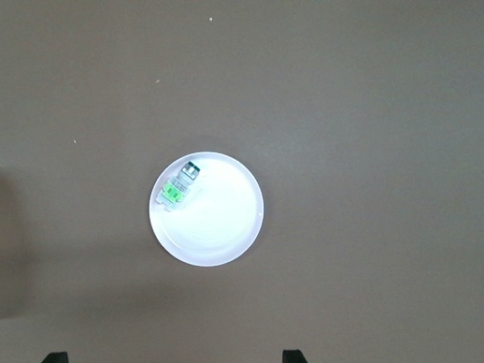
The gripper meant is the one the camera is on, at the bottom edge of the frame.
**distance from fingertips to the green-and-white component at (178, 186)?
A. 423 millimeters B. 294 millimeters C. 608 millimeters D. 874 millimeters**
A

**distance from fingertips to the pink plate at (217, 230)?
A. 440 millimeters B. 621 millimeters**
A

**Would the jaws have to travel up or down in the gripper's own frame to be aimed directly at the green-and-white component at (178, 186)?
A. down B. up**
B

